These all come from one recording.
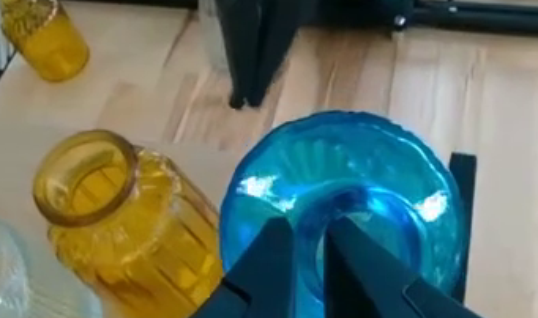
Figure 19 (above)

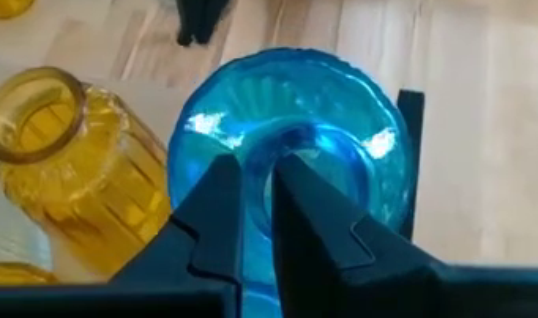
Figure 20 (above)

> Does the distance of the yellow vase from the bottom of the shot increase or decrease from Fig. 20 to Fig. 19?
Decrease.
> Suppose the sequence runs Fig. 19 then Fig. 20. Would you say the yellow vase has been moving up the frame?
Yes.
